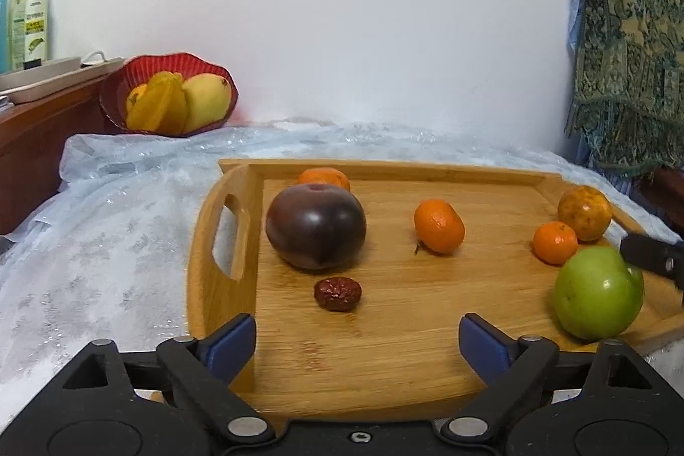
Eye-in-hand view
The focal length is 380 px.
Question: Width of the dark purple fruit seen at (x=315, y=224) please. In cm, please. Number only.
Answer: 6.1

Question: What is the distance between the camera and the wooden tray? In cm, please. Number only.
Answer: 18.1

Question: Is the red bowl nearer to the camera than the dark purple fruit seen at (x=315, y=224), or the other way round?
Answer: dark purple fruit

